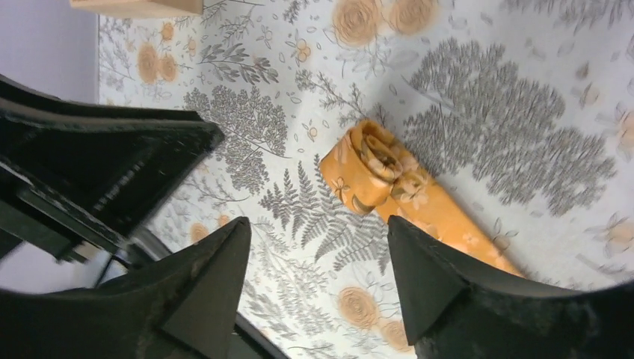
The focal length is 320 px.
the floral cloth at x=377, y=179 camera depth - 214 millimetres
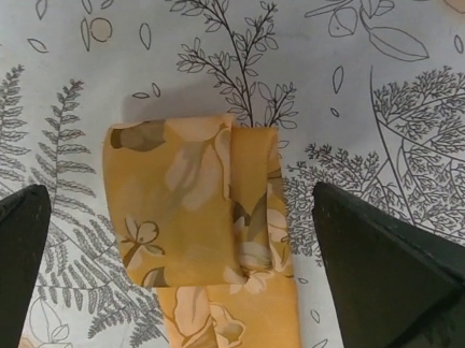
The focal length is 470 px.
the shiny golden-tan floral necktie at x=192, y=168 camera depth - 130 millimetres
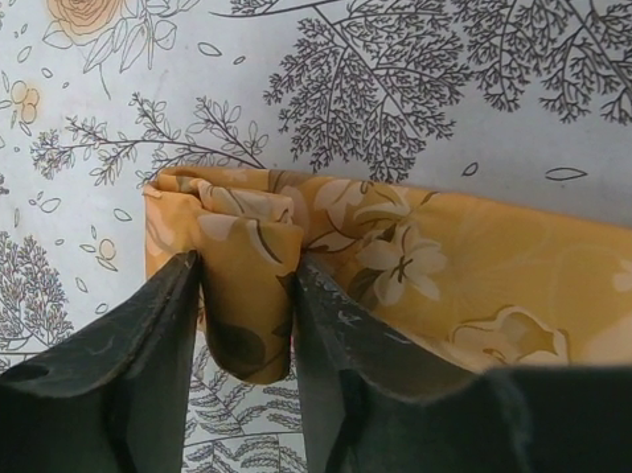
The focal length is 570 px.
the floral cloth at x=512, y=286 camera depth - 120 millimetres
